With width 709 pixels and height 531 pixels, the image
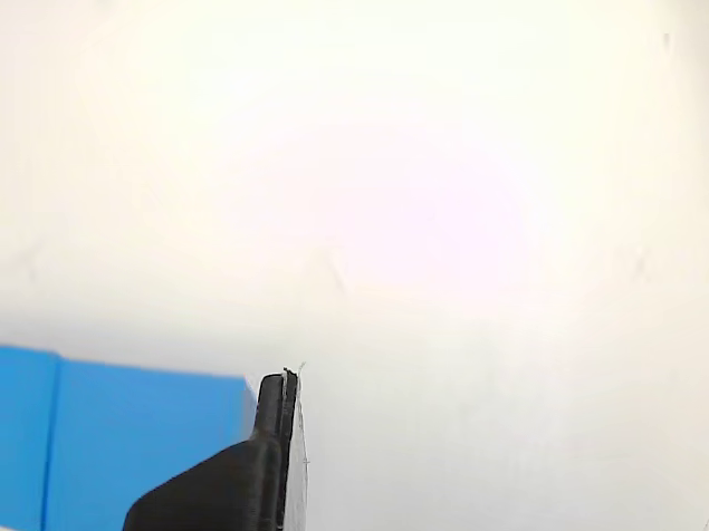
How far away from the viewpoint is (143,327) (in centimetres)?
23.4

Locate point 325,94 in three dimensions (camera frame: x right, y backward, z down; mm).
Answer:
(-10, -262, -59)

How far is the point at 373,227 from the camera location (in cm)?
24.3

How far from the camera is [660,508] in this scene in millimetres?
206

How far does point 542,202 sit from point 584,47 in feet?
0.231

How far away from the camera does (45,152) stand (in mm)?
260

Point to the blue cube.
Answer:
[143, 444]

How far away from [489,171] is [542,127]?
1.04 inches

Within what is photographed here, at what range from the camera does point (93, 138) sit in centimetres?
26.1

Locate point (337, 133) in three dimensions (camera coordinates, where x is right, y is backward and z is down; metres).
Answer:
(-0.006, -0.256, -0.044)

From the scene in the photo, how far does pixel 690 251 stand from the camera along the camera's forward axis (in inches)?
9.33

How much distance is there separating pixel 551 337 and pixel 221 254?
0.347 feet

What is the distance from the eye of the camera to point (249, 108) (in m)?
0.261

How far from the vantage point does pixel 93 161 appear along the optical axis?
0.844 feet

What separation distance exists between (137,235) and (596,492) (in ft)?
0.548
